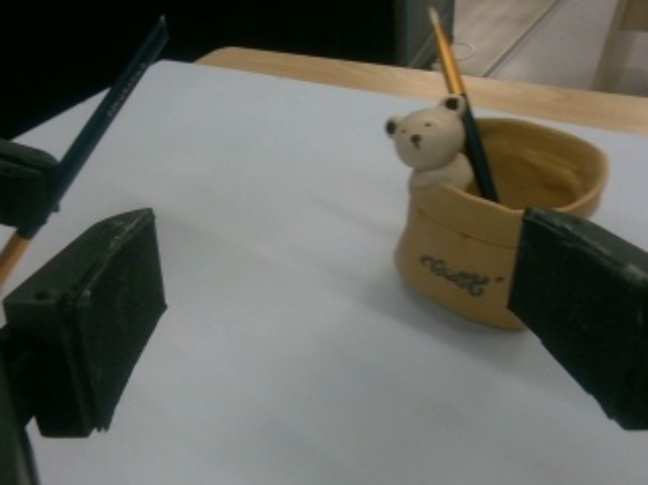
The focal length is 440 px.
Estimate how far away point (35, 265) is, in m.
0.31
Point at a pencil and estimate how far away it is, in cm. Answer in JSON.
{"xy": [475, 147], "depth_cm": 20.9}
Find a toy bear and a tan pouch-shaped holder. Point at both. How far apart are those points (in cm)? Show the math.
Toy bear: pixel (426, 133), depth ≈ 17.3 cm
Tan pouch-shaped holder: pixel (549, 168), depth ≈ 20.5 cm
Offset across the image ≈ 6.7 cm
Depth offset = 20.5 - 17.3 = 3.2 cm
Distance = sqrt(offset across the image^2 + depth offset^2) = sqrt(6.7^2 + 3.2^2) = 7.4 cm
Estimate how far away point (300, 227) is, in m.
0.30
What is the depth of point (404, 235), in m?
0.22
